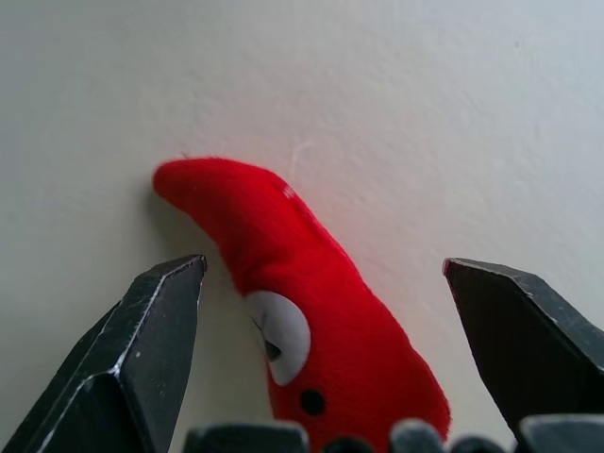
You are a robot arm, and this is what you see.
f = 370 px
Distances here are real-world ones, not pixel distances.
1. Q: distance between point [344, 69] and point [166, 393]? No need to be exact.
12 cm
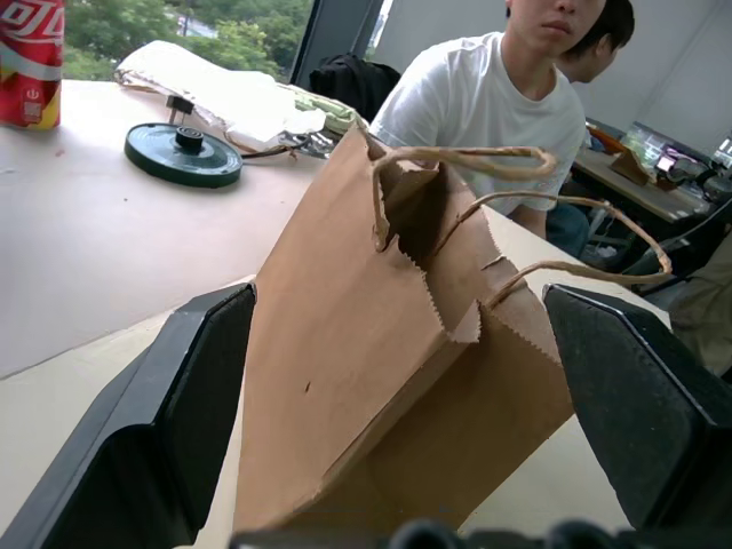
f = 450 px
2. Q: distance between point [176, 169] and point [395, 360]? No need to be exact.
39 cm
